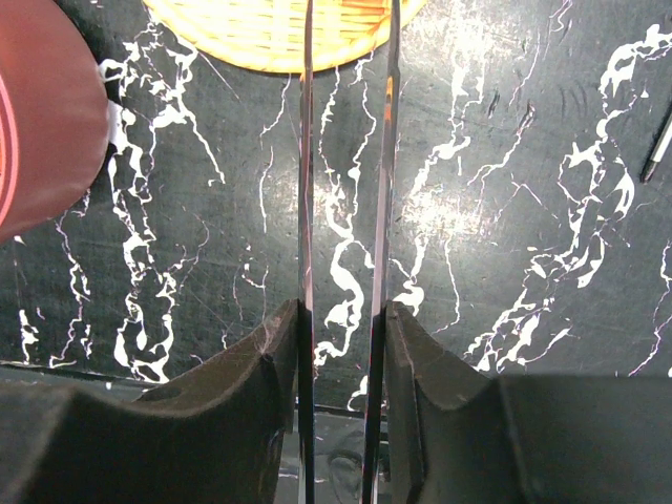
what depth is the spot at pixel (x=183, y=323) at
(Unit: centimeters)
Roughly 32.0cm
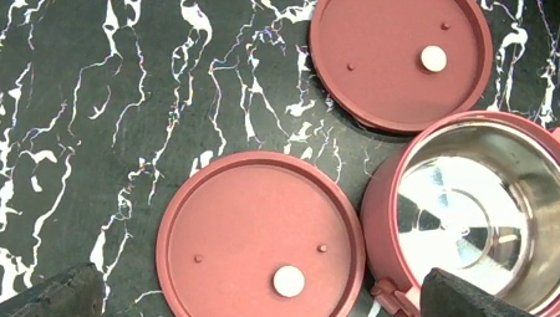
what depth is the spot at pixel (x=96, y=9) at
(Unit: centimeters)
Roughly 40.6cm
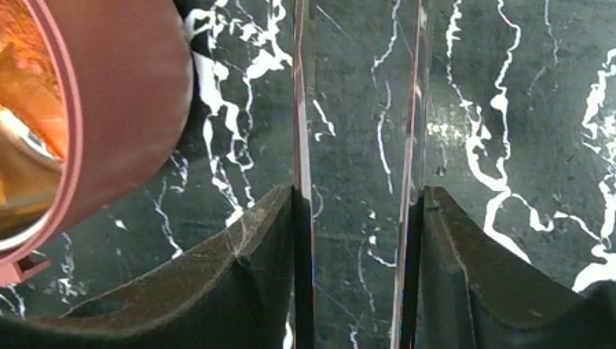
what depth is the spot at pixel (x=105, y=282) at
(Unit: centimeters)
Roughly 37.0cm
